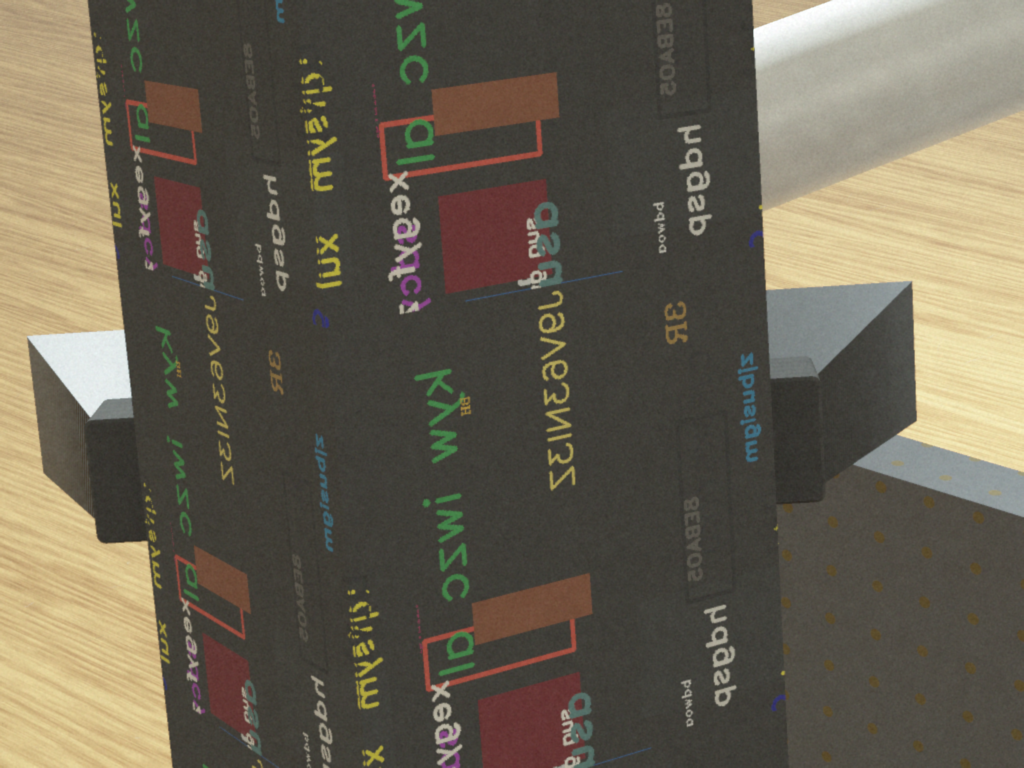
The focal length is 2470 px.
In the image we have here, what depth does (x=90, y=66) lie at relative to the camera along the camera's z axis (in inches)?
154.11

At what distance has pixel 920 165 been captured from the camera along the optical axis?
334.6 centimetres

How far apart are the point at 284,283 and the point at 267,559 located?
0.043 metres

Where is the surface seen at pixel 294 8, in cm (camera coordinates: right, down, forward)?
(-2.6, -4.5, 29.8)

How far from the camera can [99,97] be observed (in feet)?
1.178

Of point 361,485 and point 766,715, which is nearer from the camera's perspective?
point 361,485

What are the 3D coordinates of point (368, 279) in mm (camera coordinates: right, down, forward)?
(-18, -13, 308)

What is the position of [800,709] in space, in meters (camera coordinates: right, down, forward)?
(0.070, 0.079, 0.599)

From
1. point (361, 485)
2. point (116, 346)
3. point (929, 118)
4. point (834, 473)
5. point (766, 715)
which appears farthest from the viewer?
point (929, 118)

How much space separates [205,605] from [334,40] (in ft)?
0.320

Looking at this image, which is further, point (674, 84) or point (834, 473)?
point (834, 473)

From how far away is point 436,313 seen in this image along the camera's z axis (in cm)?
31.4

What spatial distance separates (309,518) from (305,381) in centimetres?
1.9

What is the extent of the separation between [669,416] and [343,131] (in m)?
0.064

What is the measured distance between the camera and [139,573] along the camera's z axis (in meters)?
2.307

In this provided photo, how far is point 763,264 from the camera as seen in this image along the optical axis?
34.0 centimetres

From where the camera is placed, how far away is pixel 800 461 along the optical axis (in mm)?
376

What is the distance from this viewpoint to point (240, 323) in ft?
1.081

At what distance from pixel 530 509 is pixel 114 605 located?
196.6cm

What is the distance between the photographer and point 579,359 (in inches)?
12.86

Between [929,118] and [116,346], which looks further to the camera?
[929,118]

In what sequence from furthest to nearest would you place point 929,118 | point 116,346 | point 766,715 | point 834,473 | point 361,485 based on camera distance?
point 929,118 → point 116,346 → point 834,473 → point 766,715 → point 361,485
